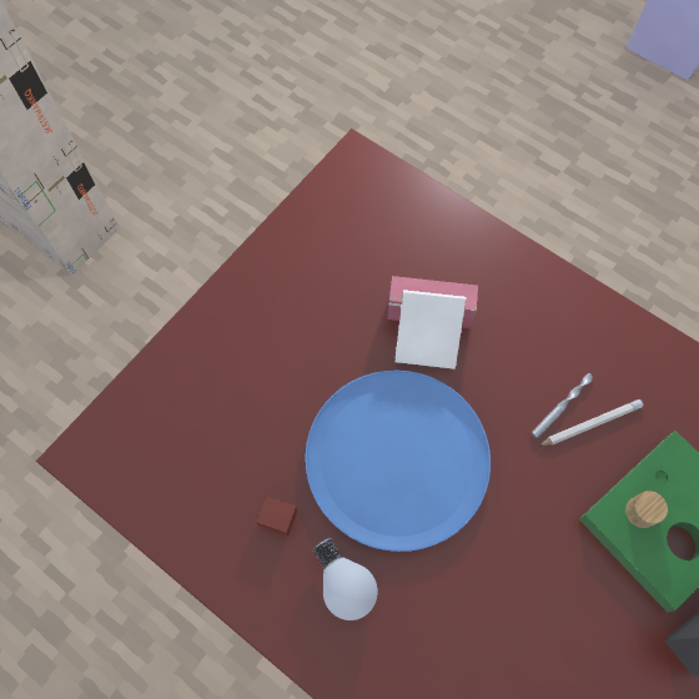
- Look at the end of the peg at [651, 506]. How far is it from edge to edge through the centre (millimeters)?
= 36
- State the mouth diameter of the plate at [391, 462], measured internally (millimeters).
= 217
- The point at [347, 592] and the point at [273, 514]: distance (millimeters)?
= 125
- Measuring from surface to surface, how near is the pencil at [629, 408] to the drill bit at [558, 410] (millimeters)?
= 7
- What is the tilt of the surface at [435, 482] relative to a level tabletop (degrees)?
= 0
